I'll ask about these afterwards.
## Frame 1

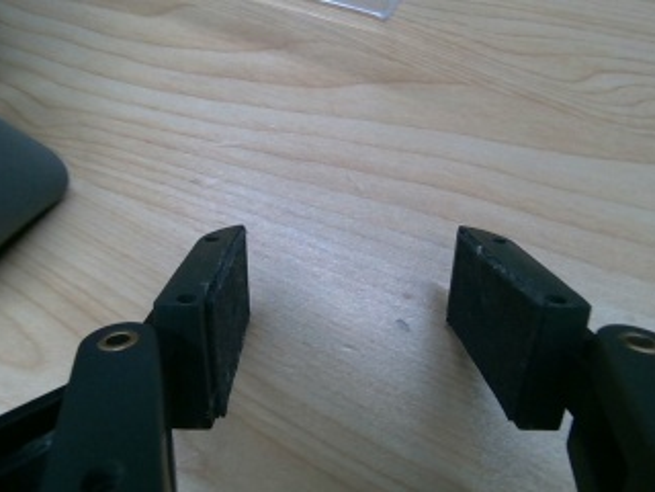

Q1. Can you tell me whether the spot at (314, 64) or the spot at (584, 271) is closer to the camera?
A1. the spot at (584, 271)

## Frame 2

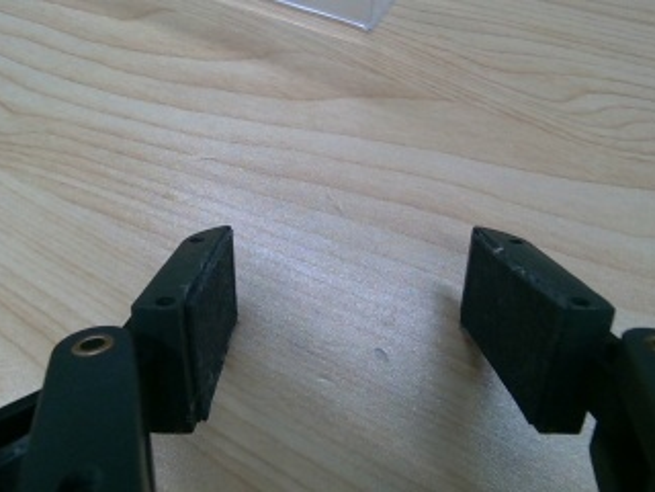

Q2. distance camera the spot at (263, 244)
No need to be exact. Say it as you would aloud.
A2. one hundred twenty-one millimetres

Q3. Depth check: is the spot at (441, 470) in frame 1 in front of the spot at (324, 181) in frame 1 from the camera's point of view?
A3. yes

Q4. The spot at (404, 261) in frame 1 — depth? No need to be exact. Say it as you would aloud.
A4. one hundred twenty-two millimetres

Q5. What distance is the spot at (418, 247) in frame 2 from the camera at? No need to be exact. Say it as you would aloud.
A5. one hundred twenty-three millimetres

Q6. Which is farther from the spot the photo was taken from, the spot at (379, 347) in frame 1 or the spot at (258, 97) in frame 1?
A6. the spot at (258, 97) in frame 1

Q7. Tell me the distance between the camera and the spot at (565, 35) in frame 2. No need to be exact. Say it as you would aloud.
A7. one hundred sixty-seven millimetres

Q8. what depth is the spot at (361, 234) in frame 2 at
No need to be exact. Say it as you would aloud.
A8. one hundred twenty-four millimetres

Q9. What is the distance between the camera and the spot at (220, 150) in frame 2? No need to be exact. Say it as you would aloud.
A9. one hundred thirty-five millimetres

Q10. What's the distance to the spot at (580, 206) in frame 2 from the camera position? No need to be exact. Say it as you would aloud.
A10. one hundred thirty-one millimetres

